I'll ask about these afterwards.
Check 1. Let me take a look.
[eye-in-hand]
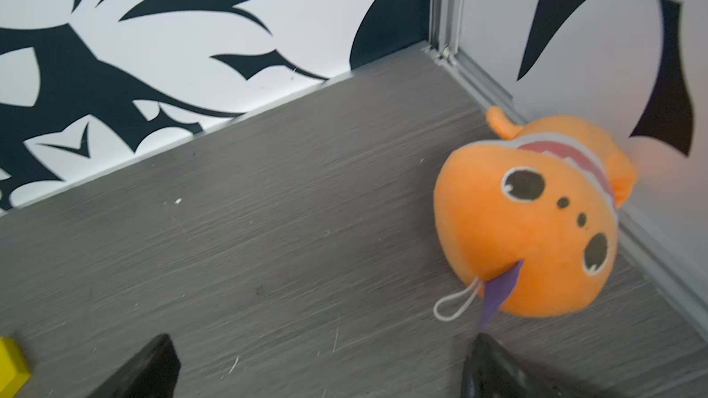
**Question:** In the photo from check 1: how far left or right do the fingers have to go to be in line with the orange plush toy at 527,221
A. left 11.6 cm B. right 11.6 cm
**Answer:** B.

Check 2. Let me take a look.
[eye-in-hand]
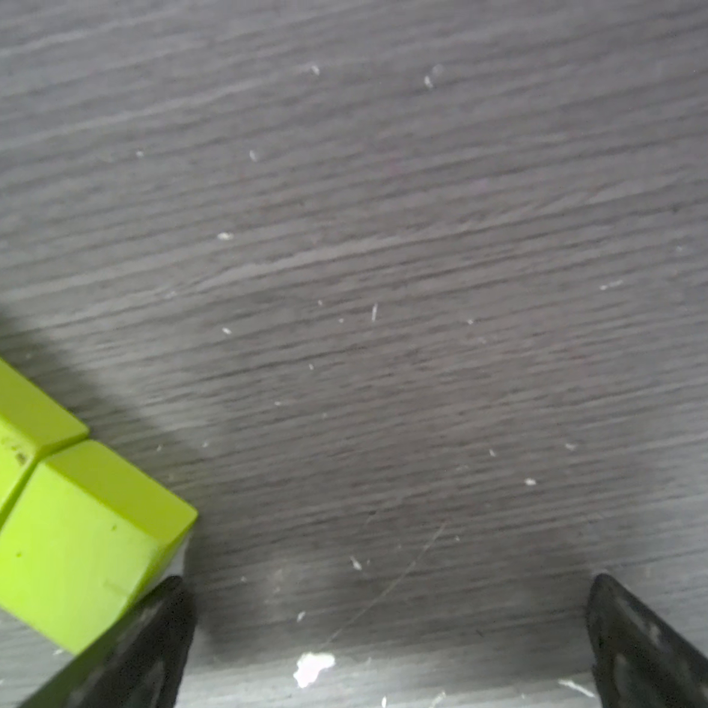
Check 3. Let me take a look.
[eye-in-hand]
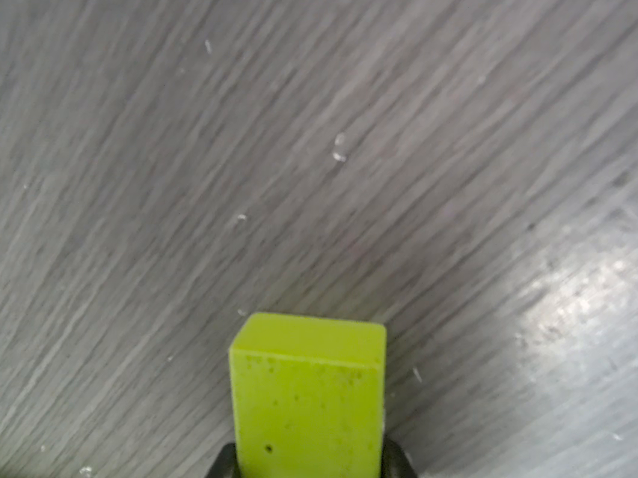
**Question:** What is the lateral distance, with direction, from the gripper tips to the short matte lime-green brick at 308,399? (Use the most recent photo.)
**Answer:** Left 0.3 cm

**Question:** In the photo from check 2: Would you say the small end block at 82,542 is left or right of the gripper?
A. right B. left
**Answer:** B.

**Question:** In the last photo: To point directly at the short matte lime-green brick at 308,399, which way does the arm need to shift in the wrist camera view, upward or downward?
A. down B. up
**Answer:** B.

